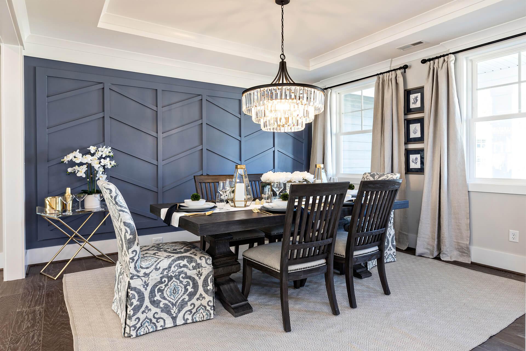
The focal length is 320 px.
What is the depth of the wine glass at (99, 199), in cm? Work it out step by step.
Opposite edges: (98, 193), (99, 209)
Actual size ≈ 17.0 cm
Size in pixels = sqrt((99 - 98)^2 + (209 - 193)^2) = 16 px
Distance from the camera = focal length * actual size / size in pixels = 320 * 17.0 / 16 = 340.0 cm
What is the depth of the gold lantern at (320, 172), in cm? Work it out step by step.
Opposite edges: (320, 163), (320, 182)
Actual size ≈ 18.0 cm
Size in pixels = 182 - 163 = 19 px
Distance from the camera = focal length * actual size / size in pixels = 320 * 18.0 / 19 = 303.2 cm
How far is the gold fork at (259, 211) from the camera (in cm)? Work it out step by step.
Opposite edges: (251, 209), (271, 214)
Actual size ≈ 15.2 cm
Size in pixels = sqrt((271 - 251)^2 + (214 - 209)^2) = 21 px
Distance from the camera = focal length * actual size / size in pixels = 320 * 15.2 / 21 = 231.6 cm
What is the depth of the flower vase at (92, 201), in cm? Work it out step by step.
Opposite edges: (84, 202), (100, 202)
Actual size ≈ 16.9 cm
Size in pixels = 100 - 84 = 16 px
Distance from the camera = focal length * actual size / size in pixels = 320 * 16.9 / 16 = 338.0 cm
